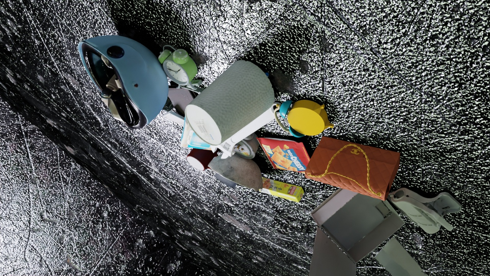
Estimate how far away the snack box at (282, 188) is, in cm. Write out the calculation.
Endpoints: (262, 185), (303, 195)
Actual size: about 13.1 cm
Apparent size = sqrt((303 - 262)^2 + (195 - 185)^2) = 42 px
Focal length: about 350 px
Distance from the camera = focal length * actual size / apparent size = 350 * 13.1 / 42 = 109.2 cm
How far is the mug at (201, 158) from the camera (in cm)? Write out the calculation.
Endpoints: (187, 155), (217, 155)
Actual size: about 9.9 cm
Apparent size = 217 - 187 = 30 px
Distance from the camera = focal length * actual size / apparent size = 350 * 9.9 / 30 = 115.5 cm
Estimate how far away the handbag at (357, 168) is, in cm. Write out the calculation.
Endpoints: (312, 154), (394, 178)
Actual size: about 18.4 cm
Apparent size = sqrt((394 - 312)^2 + (178 - 154)^2) = 85 px
Distance from the camera = focal length * actual size / apparent size = 350 * 18.4 / 85 = 75.8 cm
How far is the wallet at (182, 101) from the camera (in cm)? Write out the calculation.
Endpoints: (169, 87), (192, 100)
Actual size: about 7.7 cm
Apparent size = sqrt((192 - 169)^2 + (100 - 87)^2) = 26 px
Distance from the camera = focal length * actual size / apparent size = 350 * 7.7 / 26 = 103.7 cm
